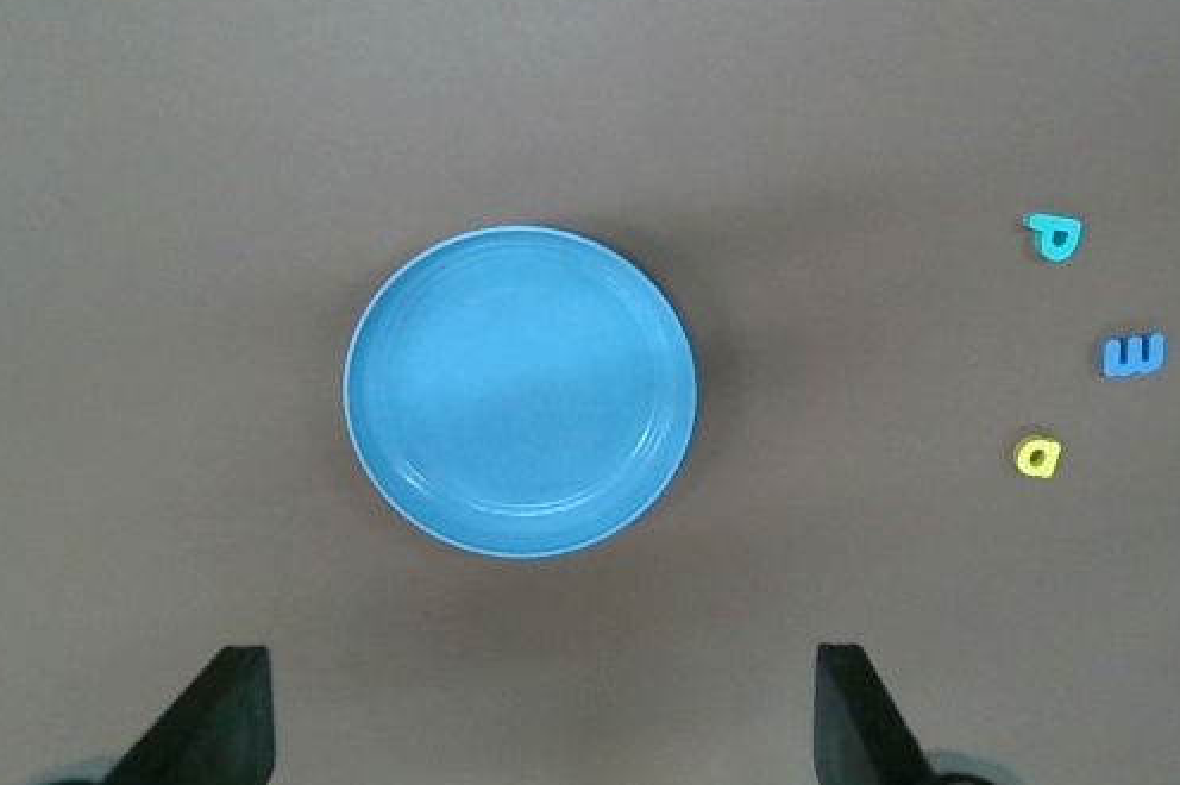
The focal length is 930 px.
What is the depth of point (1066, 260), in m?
0.537
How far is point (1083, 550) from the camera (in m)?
0.588
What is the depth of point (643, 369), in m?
0.534
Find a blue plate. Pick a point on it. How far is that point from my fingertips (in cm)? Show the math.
Where the fingertips would meet: pixel (546, 665), depth ≈ 16.4 cm
Blue plate: pixel (519, 377), depth ≈ 53.5 cm
Ahead = object depth - fingertip depth = 53.5 - 16.4 = 37.1 cm
Right of the fingertips ≈ -3.9 cm
Down from the fingertips ≈ -2.7 cm
Total distance = √(ahead² + right² + down²) = √(37.1² + (-3.9)² + (-2.7)²) = 37.4 cm
